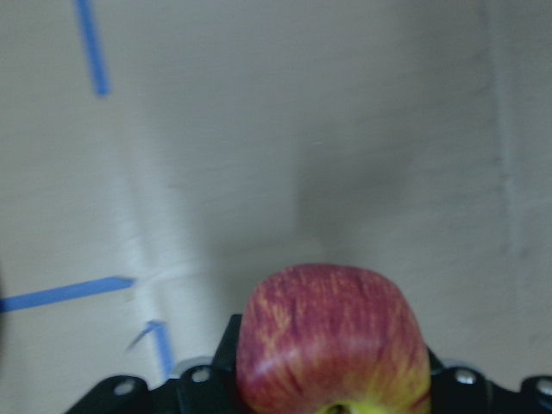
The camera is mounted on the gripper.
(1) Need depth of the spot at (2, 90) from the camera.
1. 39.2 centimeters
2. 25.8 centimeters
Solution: 2. 25.8 centimeters
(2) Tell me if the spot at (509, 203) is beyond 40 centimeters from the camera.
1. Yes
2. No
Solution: 2. No
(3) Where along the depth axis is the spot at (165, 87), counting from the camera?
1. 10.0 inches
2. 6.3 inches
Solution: 1. 10.0 inches
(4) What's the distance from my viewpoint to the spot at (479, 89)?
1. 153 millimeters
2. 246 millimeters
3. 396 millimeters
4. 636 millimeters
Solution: 2. 246 millimeters
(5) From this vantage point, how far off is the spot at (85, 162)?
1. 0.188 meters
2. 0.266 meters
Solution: 2. 0.266 meters
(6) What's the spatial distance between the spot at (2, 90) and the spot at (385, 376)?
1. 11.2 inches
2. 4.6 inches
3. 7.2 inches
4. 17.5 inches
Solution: 1. 11.2 inches
